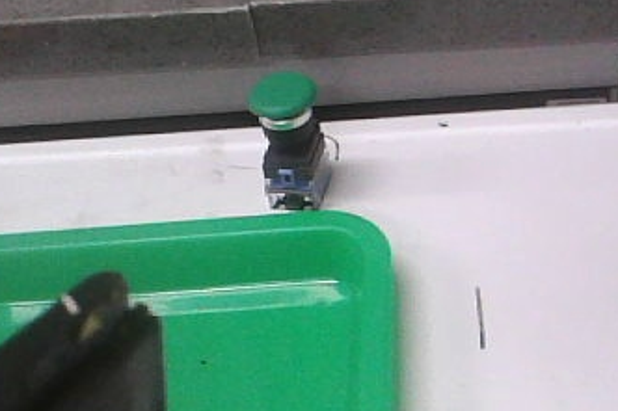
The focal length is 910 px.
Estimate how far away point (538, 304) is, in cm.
46.1
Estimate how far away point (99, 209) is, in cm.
53.8
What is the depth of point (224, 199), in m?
0.54
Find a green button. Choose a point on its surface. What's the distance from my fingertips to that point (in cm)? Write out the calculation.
Where the fingertips would meet: at (438, 332), depth ≈ 11.7 cm
Green button: at (285, 93), depth ≈ 49.7 cm
Forward = object depth − fingertip depth = 49.7 − 11.7 = 38.0 cm
Right of the fingertips ≈ -7.3 cm
Down from the fingertips ≈ -2.5 cm
Straight-line distance = √(forward² + right² + down²) = √(38.0² + (-7.3)² + (-2.5)²) = 38.8 cm
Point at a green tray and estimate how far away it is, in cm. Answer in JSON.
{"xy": [274, 305], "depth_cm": 46.7}
